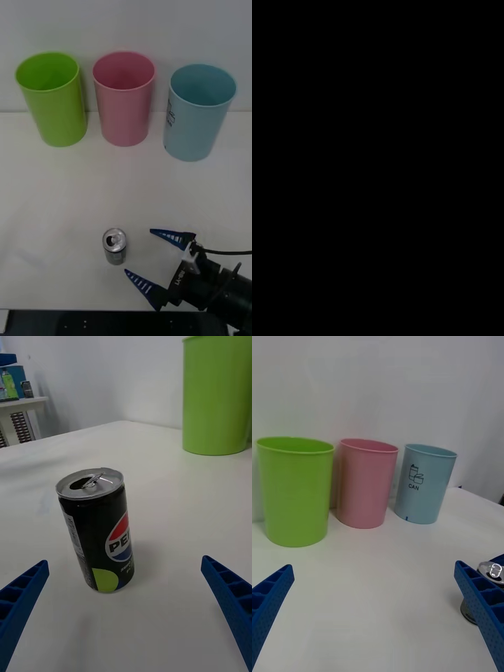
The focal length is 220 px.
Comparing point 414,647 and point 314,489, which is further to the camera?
point 314,489

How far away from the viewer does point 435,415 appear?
75.8 centimetres

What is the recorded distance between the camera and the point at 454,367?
0.718 meters

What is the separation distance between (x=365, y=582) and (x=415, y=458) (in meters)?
0.358

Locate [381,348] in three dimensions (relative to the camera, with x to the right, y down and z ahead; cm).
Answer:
(0.9, -39.0, 54.7)

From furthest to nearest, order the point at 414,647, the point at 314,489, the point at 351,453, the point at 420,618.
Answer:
1. the point at 351,453
2. the point at 314,489
3. the point at 420,618
4. the point at 414,647

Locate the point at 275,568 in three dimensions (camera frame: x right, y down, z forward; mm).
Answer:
(-196, 122, 408)

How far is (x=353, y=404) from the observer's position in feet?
1.856

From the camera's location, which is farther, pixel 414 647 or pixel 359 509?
pixel 359 509

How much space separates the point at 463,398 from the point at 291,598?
845 millimetres

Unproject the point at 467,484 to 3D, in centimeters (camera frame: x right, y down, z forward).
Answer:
(45.4, -10.0, 110.7)

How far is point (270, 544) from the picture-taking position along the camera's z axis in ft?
1.530

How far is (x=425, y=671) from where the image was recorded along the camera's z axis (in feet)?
0.931

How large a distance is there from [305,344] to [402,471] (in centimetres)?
38.2

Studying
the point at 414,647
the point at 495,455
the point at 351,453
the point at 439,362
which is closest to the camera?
the point at 414,647

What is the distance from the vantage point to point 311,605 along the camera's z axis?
13.63 inches

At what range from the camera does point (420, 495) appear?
2.038 ft

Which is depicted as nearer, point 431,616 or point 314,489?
point 431,616

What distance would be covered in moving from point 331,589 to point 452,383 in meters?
0.747

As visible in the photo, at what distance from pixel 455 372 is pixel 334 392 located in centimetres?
45.1

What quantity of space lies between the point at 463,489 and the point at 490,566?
2.564 feet

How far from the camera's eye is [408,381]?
638 mm

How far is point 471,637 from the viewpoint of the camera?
337mm
